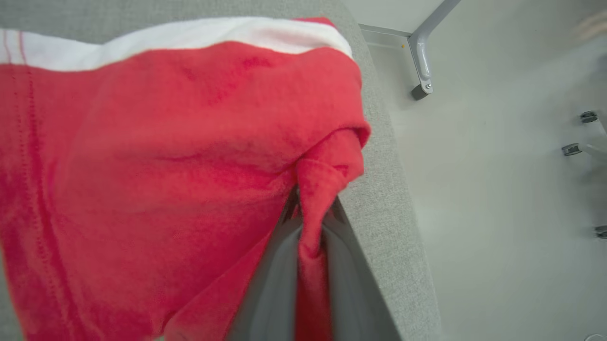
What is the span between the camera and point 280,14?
209mm

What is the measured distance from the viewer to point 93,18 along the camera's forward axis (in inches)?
5.85

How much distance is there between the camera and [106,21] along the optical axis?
15.1 centimetres

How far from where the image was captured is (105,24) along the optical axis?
0.151 metres

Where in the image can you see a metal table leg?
(422,56)

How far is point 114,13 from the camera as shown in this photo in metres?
0.155

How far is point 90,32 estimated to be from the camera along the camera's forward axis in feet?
0.478

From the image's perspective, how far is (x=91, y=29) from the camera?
14.7 cm

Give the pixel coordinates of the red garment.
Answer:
[165, 165]

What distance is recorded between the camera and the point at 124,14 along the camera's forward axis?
15.7cm
